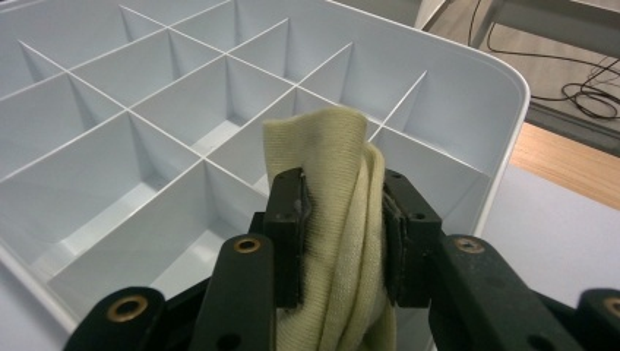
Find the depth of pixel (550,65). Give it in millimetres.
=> Pixel (550,65) has a depth from the camera of 1594 mm.
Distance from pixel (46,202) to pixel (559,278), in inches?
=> The vector from pixel (559,278) to pixel (46,202) has a length of 11.6 in.
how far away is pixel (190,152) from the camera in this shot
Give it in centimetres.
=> Pixel (190,152) lies at roughly 16.2 cm from the camera.
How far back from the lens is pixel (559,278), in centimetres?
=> Along the camera's viewing axis, pixel (559,278) is 19.2 cm out.
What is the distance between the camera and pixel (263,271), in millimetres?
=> Pixel (263,271) is at a depth of 61 mm.
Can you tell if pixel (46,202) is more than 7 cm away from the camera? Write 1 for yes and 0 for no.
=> 1
